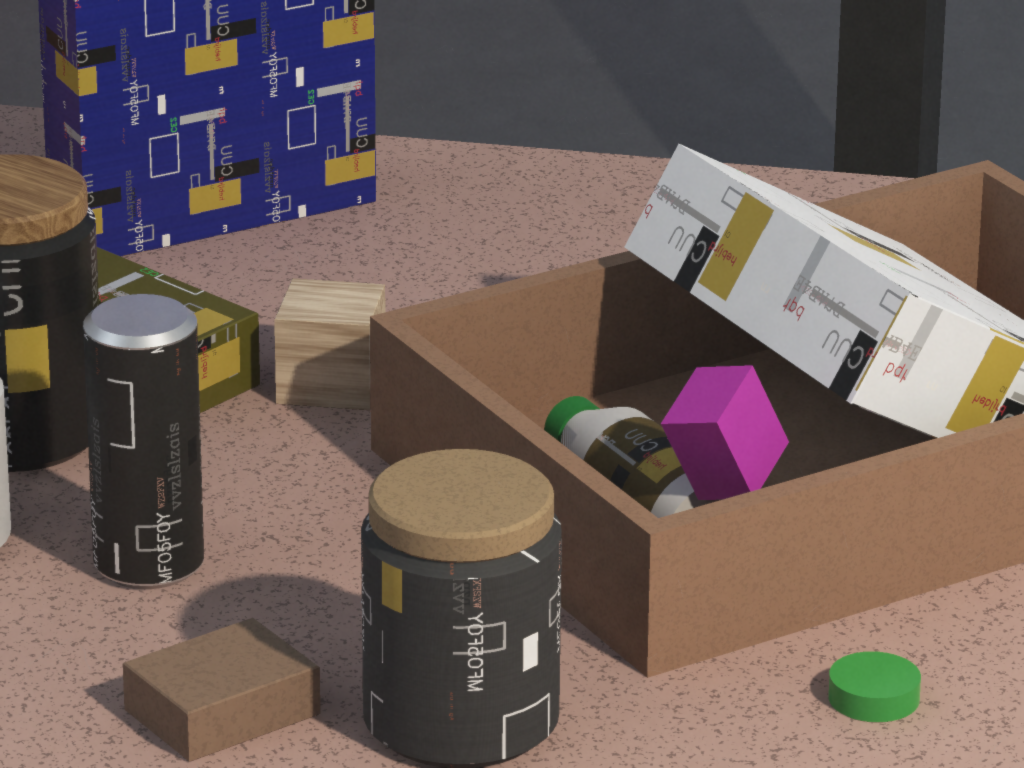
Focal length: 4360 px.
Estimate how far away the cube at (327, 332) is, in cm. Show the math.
True span: about 6.7 cm
Edge pixels: (323, 406), (331, 281)
Span in pixels = sqrt((331 - 323)^2 + (406 - 281)^2) = 125 px
Depth = focal length * true span / span in pixels = 4360 * 6.7 / 125 = 233.7 cm
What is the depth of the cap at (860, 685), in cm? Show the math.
True span: about 4.1 cm
Edge pixels: (829, 684), (919, 688)
Span in pixels = sqrt((919 - 829)^2 + (688 - 684)^2) = 90 px
Depth = focal length * true span / span in pixels = 4360 * 4.1 / 90 = 198.6 cm
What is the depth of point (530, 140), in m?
4.307
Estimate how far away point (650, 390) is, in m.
2.253
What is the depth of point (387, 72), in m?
4.459
